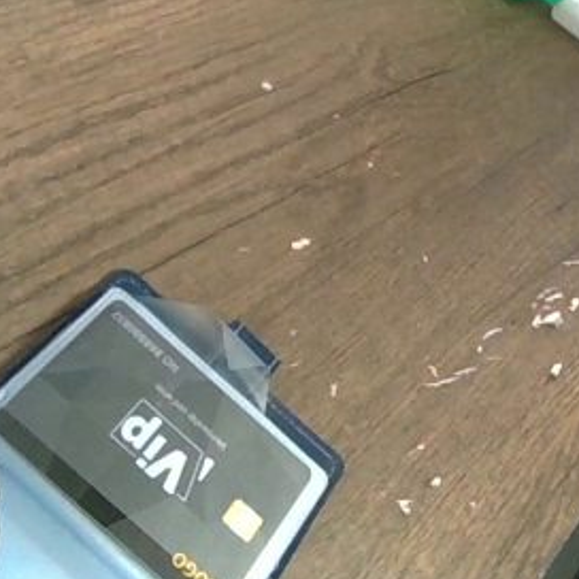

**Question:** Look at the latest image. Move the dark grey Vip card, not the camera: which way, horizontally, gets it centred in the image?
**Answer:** Right.

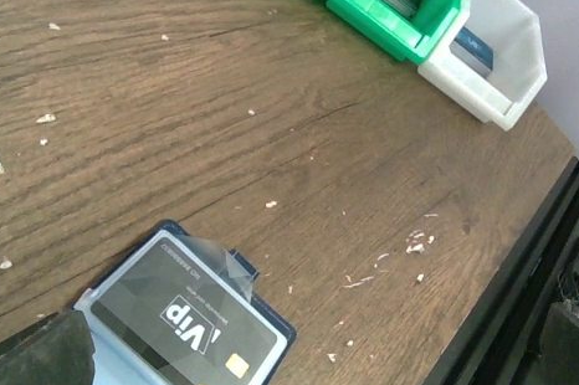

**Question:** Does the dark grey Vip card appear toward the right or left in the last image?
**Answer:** Left.

